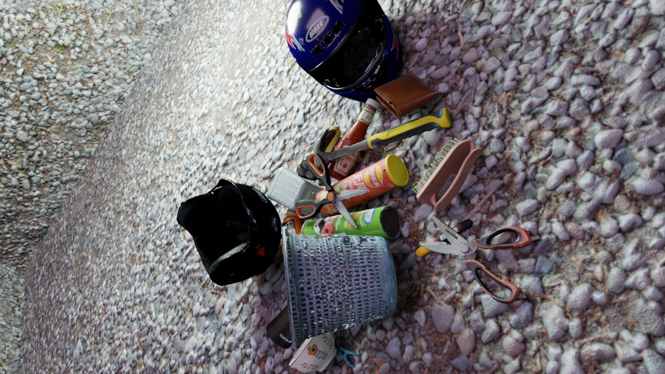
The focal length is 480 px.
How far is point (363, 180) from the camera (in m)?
1.014
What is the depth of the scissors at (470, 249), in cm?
82.6
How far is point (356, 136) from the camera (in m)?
1.096
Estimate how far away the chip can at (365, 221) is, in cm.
103.5
